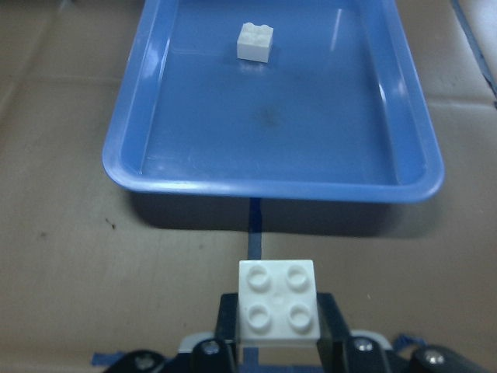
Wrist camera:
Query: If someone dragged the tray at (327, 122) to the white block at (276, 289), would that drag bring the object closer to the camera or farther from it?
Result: Closer.
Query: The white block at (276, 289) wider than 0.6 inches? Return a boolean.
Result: True
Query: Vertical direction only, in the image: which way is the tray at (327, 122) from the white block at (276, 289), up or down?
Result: Up.
